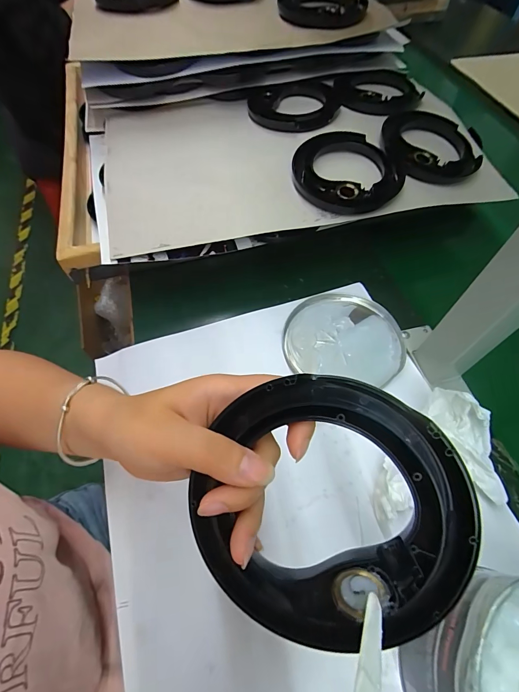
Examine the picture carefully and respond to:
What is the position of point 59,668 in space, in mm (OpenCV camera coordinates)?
(-130, 209, 219)

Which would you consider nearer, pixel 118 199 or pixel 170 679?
pixel 170 679

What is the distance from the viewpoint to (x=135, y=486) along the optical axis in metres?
0.307

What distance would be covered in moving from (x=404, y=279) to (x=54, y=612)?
56.8cm

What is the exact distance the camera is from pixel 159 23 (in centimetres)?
53.1

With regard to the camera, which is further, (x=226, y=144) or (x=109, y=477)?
(x=226, y=144)

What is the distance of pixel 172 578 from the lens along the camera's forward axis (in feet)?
0.908

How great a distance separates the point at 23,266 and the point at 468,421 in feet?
5.757

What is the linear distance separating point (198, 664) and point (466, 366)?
33.7 centimetres

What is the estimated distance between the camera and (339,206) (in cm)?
39.1

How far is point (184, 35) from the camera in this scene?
0.524 metres

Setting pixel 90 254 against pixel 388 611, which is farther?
pixel 90 254

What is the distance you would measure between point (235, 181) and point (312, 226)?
0.374ft

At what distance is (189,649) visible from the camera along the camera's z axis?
252 millimetres

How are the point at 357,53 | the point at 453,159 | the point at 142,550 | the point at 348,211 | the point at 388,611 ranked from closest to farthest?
the point at 388,611
the point at 142,550
the point at 348,211
the point at 453,159
the point at 357,53

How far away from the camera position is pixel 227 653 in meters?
0.251

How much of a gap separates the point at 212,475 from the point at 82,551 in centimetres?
25.8

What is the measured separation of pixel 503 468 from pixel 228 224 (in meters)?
0.370

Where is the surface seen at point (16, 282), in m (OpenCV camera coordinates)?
(-1.024, -0.267, 1.422)

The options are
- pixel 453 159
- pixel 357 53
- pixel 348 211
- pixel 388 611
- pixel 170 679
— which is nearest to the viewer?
pixel 388 611

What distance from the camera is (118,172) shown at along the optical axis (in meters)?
0.433

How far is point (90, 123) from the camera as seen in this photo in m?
0.515

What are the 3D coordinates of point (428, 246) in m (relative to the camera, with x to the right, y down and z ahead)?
(0.277, -0.163, 0.550)
